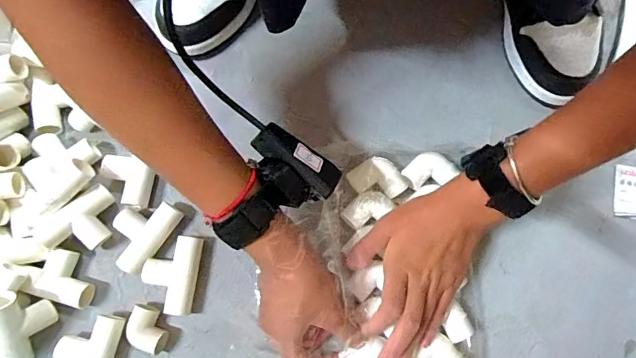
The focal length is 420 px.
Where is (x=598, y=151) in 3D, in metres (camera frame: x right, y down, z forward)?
(0.196, -0.019, 0.290)

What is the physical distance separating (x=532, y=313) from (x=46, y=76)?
0.55m

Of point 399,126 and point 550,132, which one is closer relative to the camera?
point 550,132

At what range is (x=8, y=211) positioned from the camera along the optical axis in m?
0.41

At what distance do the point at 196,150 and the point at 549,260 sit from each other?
0.35 meters

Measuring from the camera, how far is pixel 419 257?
351 millimetres

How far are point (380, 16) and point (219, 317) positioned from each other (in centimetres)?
36.7

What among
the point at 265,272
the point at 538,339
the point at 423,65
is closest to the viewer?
the point at 265,272

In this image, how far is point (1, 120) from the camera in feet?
1.40

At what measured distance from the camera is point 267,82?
466 mm

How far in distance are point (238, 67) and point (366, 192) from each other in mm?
201

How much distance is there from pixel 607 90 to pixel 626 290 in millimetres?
236

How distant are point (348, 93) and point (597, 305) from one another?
32.8 cm

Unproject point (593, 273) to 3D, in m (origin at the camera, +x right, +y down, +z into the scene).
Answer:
(0.273, 0.093, 0.406)

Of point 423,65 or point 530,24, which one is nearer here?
point 530,24

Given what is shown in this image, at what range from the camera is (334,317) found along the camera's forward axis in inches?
13.40

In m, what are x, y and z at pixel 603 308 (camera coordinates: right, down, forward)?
(0.279, 0.126, 0.398)

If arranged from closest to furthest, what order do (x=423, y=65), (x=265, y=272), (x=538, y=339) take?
1. (x=265, y=272)
2. (x=538, y=339)
3. (x=423, y=65)

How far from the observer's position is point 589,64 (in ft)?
1.37

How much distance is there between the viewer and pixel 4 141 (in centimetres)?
42.8

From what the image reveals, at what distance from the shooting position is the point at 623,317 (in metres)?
0.39

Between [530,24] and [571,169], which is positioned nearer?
[571,169]

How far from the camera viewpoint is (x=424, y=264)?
349 mm
